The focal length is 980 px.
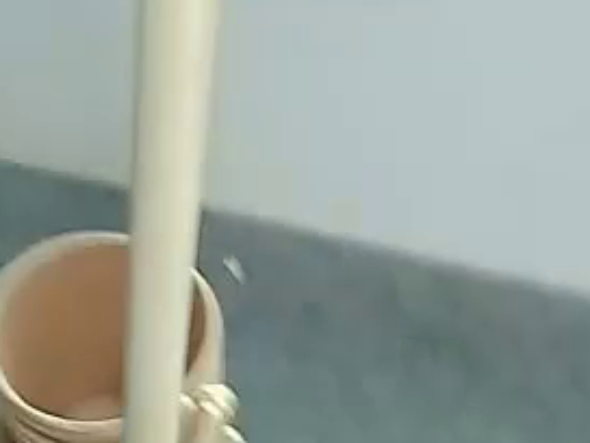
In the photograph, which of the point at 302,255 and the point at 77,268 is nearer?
the point at 77,268

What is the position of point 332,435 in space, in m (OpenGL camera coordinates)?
(0.019, -0.108, -0.491)

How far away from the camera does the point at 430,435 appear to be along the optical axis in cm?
49.6

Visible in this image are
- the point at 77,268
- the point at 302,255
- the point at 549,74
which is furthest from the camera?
the point at 302,255

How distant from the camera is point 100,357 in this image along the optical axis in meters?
0.335

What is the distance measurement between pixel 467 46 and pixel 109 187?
0.242 meters

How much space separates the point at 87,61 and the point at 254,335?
0.619 feet

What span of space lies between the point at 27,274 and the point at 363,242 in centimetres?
31.8

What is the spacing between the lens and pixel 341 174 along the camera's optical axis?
0.576 m

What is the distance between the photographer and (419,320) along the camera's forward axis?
554 mm

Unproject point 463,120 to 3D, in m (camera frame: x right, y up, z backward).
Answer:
(0.088, 0.053, -0.532)

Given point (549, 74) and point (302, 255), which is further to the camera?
point (302, 255)

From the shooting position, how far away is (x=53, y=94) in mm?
595

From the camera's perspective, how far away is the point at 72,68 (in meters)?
0.579

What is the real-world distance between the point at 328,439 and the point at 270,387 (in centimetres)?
4.3

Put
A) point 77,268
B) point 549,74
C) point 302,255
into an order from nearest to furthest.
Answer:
point 77,268
point 549,74
point 302,255

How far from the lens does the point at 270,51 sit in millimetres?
536

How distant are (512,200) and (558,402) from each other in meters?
0.114

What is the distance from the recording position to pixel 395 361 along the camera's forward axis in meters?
0.529

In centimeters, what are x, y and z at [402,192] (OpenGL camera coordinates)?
(6.1, 1.6, -57.1)

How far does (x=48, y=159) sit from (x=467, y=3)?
11.33 inches

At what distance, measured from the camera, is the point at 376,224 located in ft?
1.941
